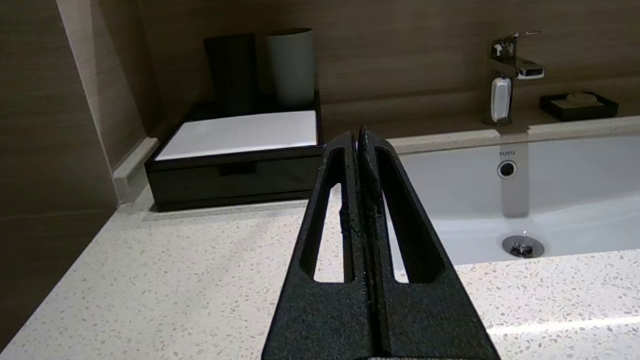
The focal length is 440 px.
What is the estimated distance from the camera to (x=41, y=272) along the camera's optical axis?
24.41 inches

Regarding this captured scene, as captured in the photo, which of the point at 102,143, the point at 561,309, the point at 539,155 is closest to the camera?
the point at 561,309

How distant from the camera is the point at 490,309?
35.4cm

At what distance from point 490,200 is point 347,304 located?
0.683 meters

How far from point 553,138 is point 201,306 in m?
0.572

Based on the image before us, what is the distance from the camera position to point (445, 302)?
0.268ft

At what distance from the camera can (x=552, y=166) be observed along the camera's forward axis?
2.250ft

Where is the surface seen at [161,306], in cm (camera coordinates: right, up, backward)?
(-14.1, -11.2, -39.4)

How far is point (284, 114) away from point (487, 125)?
328mm

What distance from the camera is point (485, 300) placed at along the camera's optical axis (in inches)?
14.24

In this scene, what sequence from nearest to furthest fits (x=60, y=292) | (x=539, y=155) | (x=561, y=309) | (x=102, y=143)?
(x=561, y=309)
(x=60, y=292)
(x=102, y=143)
(x=539, y=155)

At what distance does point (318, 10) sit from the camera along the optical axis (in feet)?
2.284

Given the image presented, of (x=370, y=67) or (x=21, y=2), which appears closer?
(x=21, y=2)

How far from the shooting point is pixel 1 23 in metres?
0.474

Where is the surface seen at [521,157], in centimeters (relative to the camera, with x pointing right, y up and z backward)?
(31.3, 3.5, -68.3)

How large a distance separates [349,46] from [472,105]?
234mm

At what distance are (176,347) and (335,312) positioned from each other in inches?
12.27

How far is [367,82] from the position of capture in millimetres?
745

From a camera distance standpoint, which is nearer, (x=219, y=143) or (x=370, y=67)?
(x=219, y=143)

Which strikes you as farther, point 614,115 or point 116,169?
point 614,115

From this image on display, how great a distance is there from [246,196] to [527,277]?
321mm

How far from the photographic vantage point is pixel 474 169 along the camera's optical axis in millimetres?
690

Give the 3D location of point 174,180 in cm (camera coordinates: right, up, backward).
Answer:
(-17.5, 0.0, -52.8)
